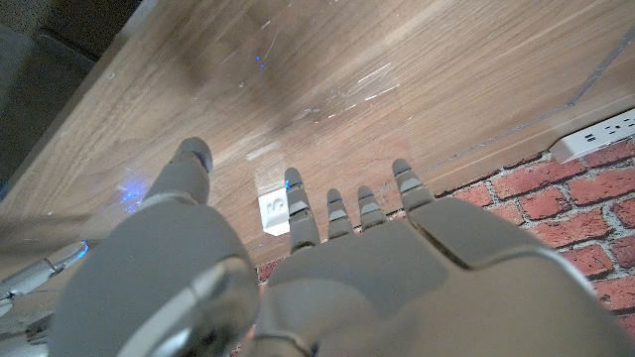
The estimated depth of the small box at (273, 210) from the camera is 34.7 cm.
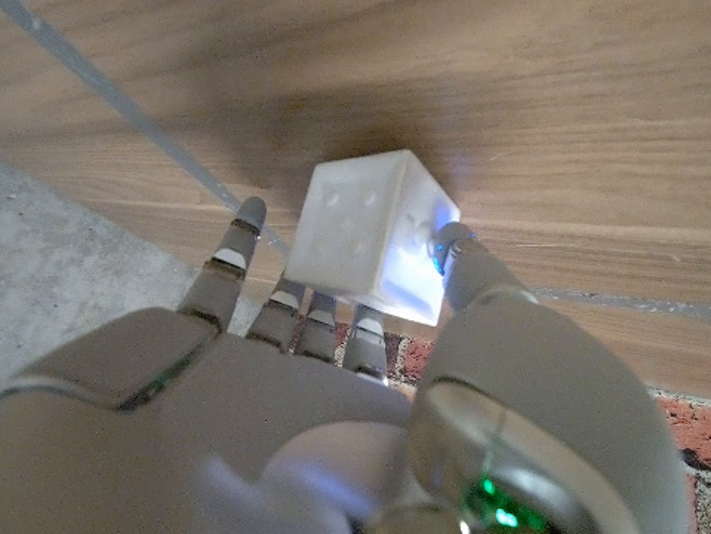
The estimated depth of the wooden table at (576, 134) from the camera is 11.2 cm.
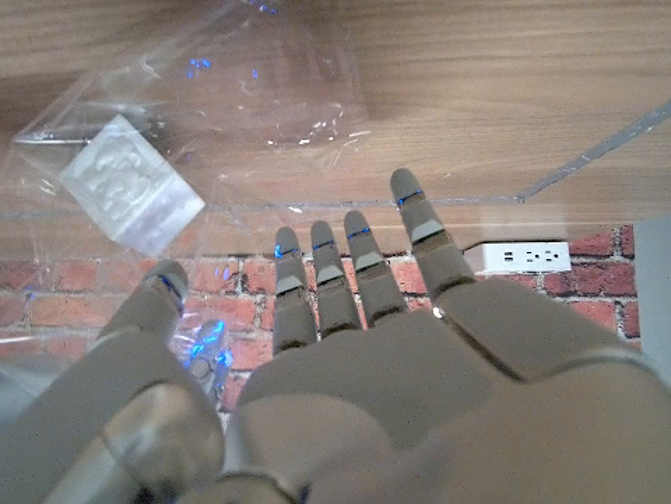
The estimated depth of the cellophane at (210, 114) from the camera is 18.0 cm.
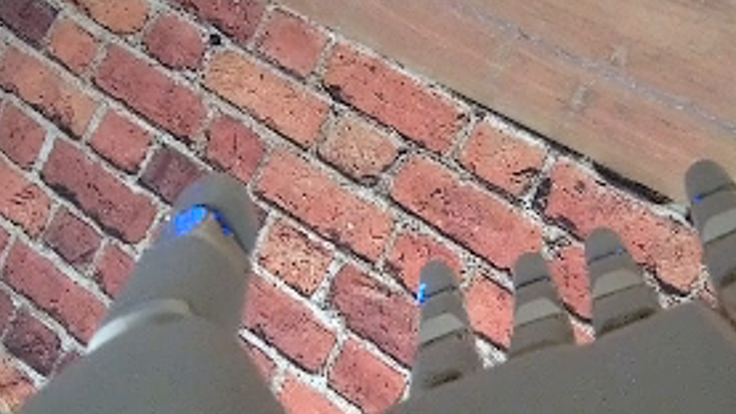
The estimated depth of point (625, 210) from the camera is 57.8 cm.
